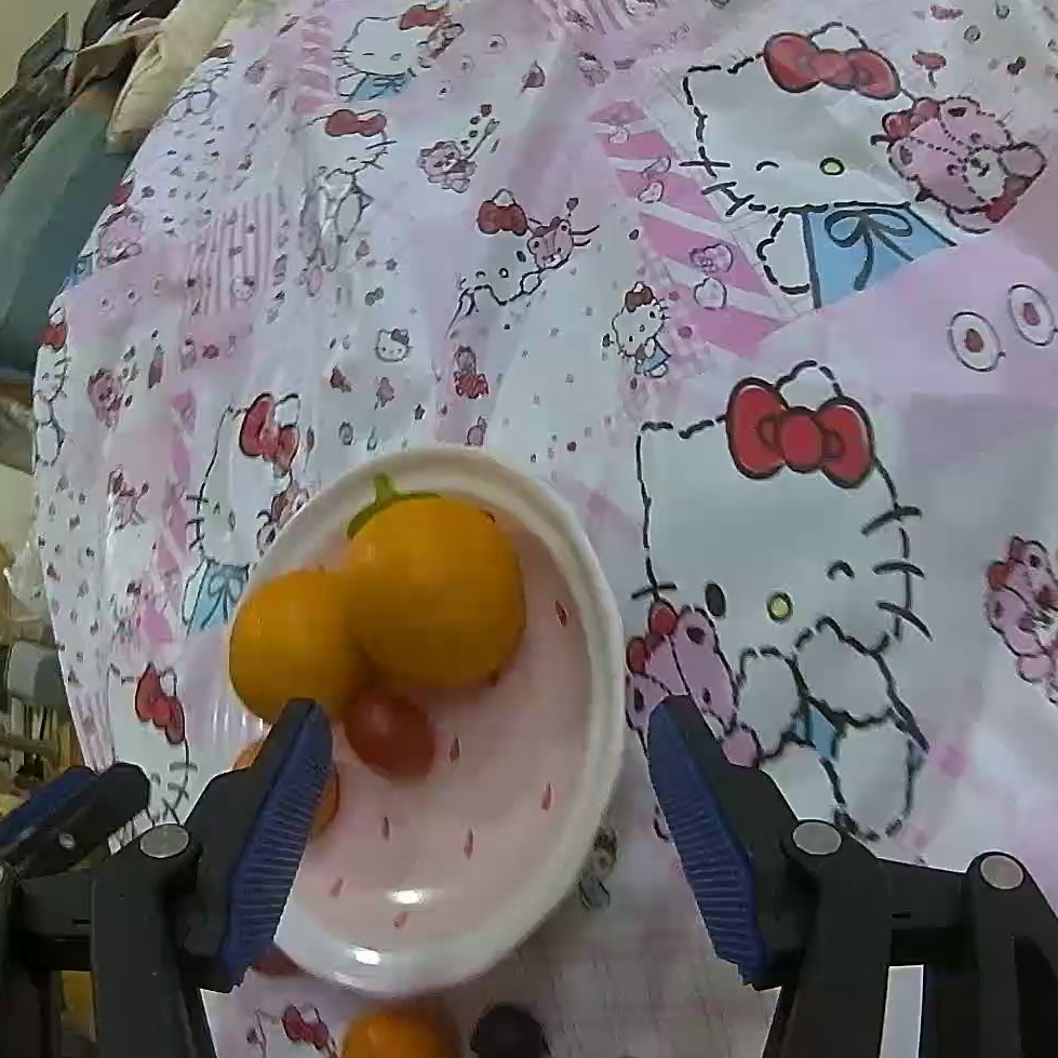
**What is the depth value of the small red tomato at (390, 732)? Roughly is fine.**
22 cm.

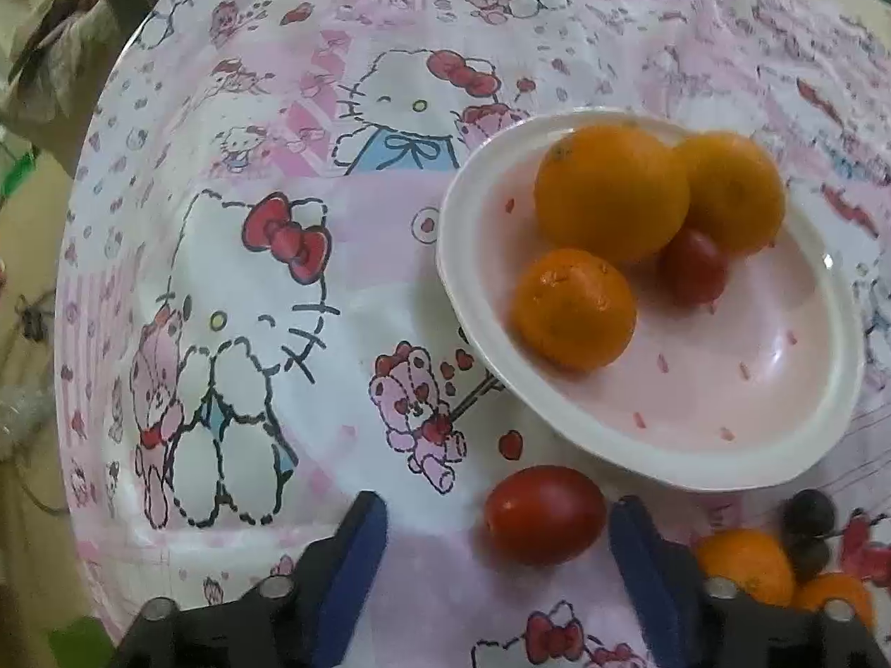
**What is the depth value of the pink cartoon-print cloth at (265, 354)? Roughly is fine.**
13 cm.

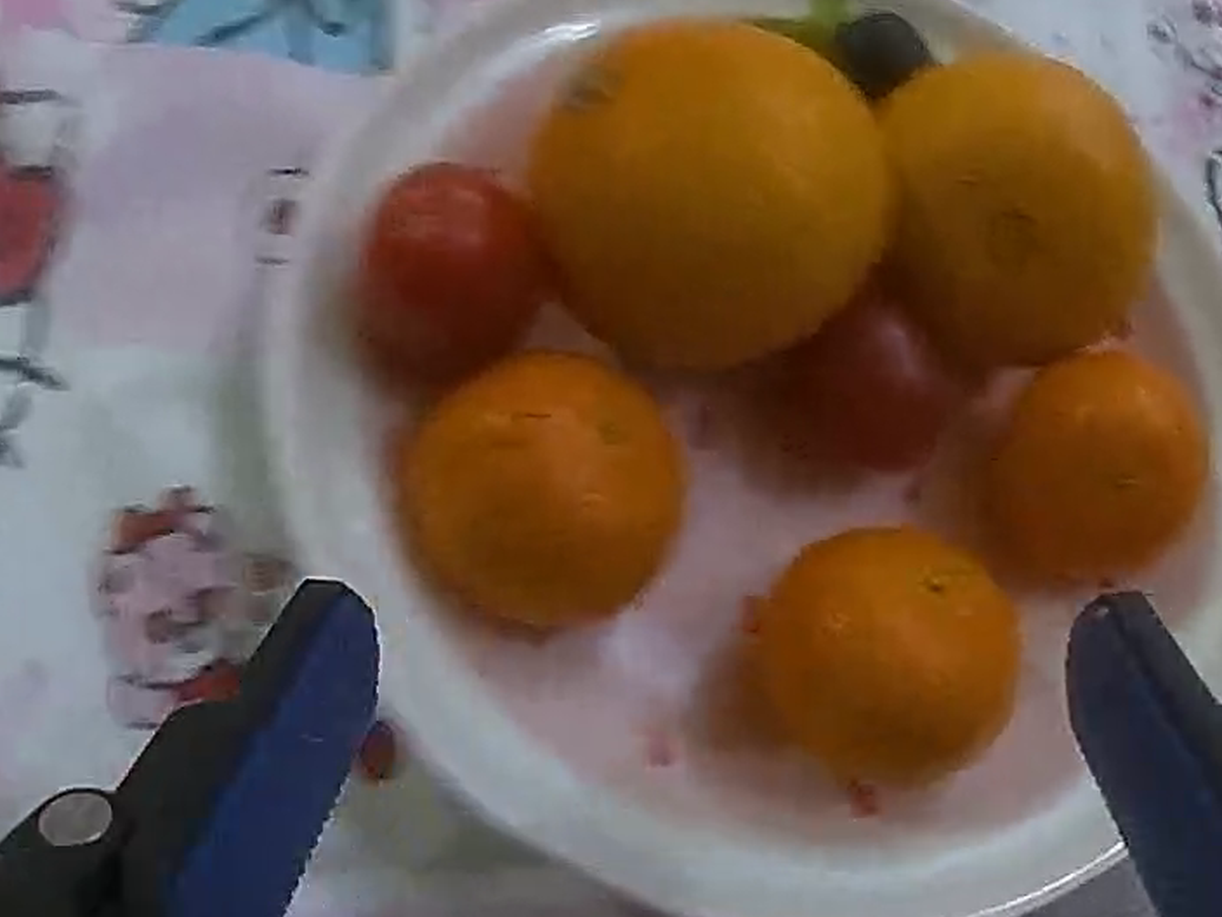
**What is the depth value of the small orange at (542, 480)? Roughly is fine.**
15 cm.

